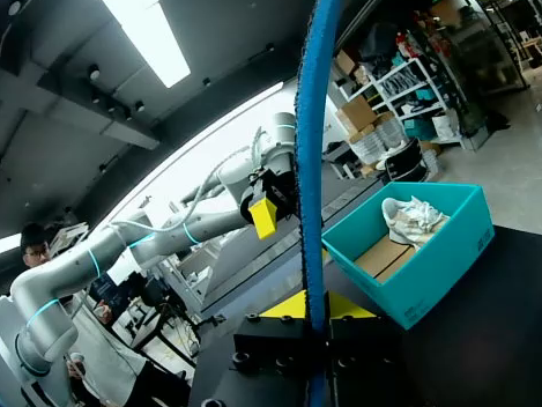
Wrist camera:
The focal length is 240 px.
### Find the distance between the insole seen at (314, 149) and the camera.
Approximately 2.8 inches.

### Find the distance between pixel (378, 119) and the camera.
Approximately 100.3 inches.

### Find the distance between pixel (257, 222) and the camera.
Approximately 10.2 inches.

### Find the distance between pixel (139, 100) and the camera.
Approximately 131.2 inches.

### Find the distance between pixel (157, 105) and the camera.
Approximately 154.4 inches.

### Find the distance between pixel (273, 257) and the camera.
Approximately 50.9 inches.

